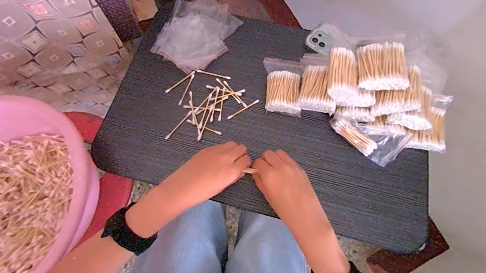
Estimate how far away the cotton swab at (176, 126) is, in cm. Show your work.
Opposite edges: (191, 111), (165, 139)
Actual size ≈ 7.2 cm
Apparent size = √((191 − 165)² + (139 − 111)²) = 38 px
Focal length ≈ 210 px
Distance = focal length × actual size ÷ apparent size = 210 × 7.2 ÷ 38 = 39.8 cm
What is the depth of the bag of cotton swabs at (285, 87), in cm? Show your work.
Opposite edges: (283, 60), (283, 113)
Actual size ≈ 10.1 cm
Apparent size = 113 − 60 = 53 px
Distance = focal length × actual size ÷ apparent size = 210 × 10.1 ÷ 53 = 40.0 cm
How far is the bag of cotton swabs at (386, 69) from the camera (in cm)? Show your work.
Opposite edges: (357, 66), (406, 66)
Actual size ≈ 7.5 cm
Apparent size = 406 − 357 = 49 px
Distance = focal length × actual size ÷ apparent size = 210 × 7.5 ÷ 49 = 32.1 cm
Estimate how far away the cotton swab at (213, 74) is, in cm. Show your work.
Opposite edges: (196, 70), (231, 78)
Actual size ≈ 7.1 cm
Apparent size = √((231 − 196)² + (78 − 70)²) = 36 px
Distance = focal length × actual size ÷ apparent size = 210 × 7.1 ÷ 36 = 41.4 cm
